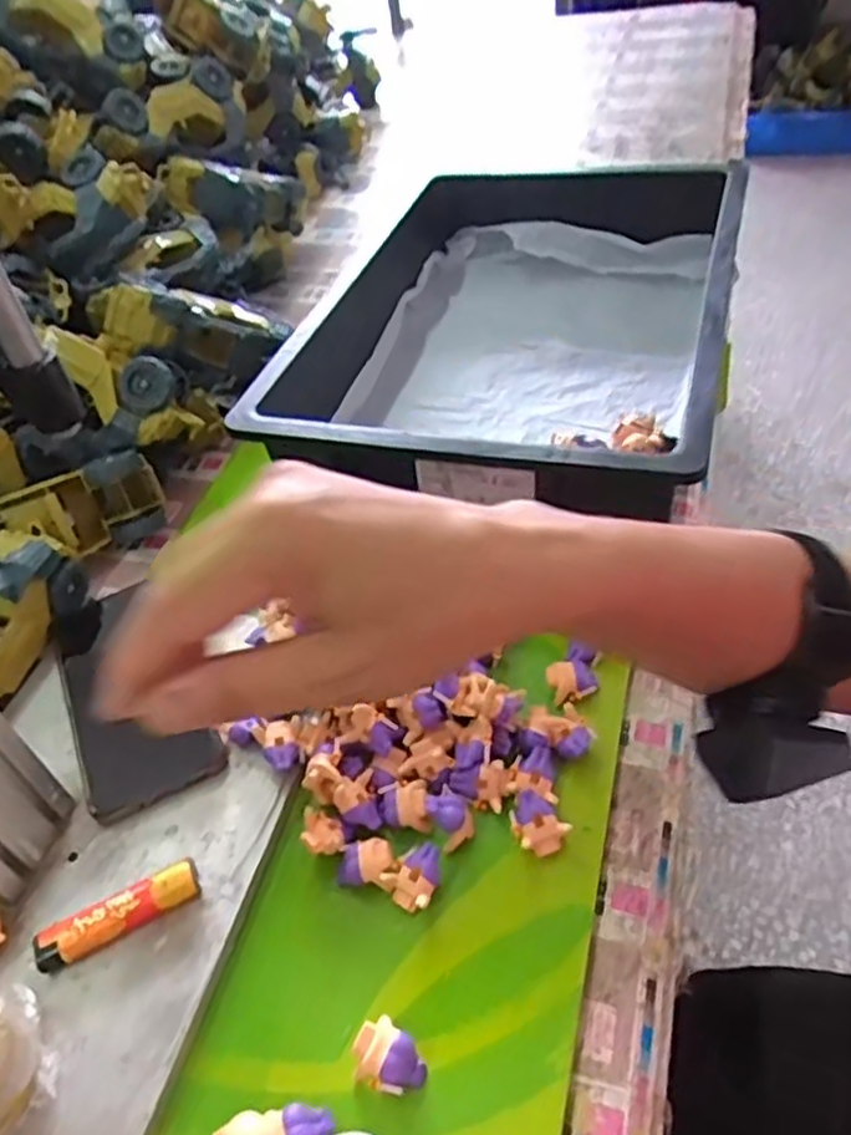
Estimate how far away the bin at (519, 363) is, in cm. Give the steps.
Edges: (226, 415), (718, 412)
Real span ≈ 40.2 cm
Apparent span = √((718 - 226)² + (415 - 412)²) = 492 px
Focal length ≈ 820 px
Depth = focal length × real span / apparent span = 820 × 40.2 / 492 = 67.0 cm
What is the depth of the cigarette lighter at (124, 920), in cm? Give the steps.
Edges: (34, 958), (198, 876)
Real span ≈ 9.2 cm
Apparent span = √((198 - 34)² + (958 - 876)²) = 183 px
Depth = focal length × real span / apparent span = 820 × 9.2 / 183 = 41.2 cm
